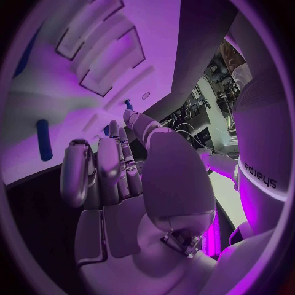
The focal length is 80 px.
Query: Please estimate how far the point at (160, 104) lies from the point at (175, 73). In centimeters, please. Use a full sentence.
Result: The straight-line distance between the point at (160, 104) and the point at (175, 73) is 15.2 cm.
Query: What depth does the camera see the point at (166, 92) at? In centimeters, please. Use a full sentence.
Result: As far as I can tell, the point at (166, 92) is 23.5 cm from the camera.
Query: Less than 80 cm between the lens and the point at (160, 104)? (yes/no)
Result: Yes
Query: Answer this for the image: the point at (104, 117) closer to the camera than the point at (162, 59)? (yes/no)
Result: No
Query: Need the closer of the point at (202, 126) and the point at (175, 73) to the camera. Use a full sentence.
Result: Looking at the point at (202, 126) and the point at (175, 73), the camera sits closer to the point at (175, 73).
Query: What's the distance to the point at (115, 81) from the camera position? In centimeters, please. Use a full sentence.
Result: From where the picture was taken, the point at (115, 81) is about 8.4 cm away.
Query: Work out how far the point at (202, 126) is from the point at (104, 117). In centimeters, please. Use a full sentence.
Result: Measured in 3D, the distance from the point at (202, 126) to the point at (104, 117) is 167.3 cm.
